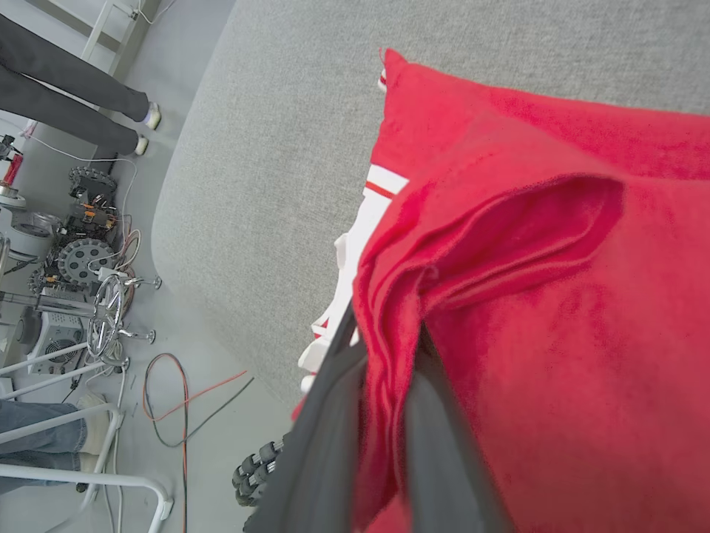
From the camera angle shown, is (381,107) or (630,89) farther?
(381,107)

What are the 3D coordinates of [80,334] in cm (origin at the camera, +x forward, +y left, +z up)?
(157.7, 118.2, -29.2)

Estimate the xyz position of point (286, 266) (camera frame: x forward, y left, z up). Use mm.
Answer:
(253, 47, 0)

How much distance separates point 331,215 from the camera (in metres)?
0.224

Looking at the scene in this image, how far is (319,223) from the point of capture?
0.761 feet

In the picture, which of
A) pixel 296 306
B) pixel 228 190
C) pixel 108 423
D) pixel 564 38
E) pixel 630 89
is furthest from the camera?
pixel 108 423

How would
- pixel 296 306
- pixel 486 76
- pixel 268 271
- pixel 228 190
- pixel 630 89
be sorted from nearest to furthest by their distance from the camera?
pixel 630 89, pixel 486 76, pixel 296 306, pixel 268 271, pixel 228 190

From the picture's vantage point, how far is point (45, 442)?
4.077 ft

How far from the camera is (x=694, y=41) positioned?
0.360 feet

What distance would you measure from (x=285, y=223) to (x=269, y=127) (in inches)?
3.73

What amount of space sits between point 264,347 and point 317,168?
0.430 ft

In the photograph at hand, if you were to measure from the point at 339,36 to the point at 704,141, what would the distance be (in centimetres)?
23.0

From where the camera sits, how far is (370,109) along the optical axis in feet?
0.707

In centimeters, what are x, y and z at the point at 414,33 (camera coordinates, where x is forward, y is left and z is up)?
(20.2, -3.4, 13.2)

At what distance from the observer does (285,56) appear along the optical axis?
1.008ft

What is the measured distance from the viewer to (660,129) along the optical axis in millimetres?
108

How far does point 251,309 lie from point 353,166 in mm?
138

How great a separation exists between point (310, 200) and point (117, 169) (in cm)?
207.4

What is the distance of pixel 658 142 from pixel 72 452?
1800 mm

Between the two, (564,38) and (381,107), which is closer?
(564,38)

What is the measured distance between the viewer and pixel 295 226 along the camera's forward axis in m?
0.251

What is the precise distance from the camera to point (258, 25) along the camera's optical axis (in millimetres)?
367

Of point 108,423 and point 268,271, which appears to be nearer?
point 268,271
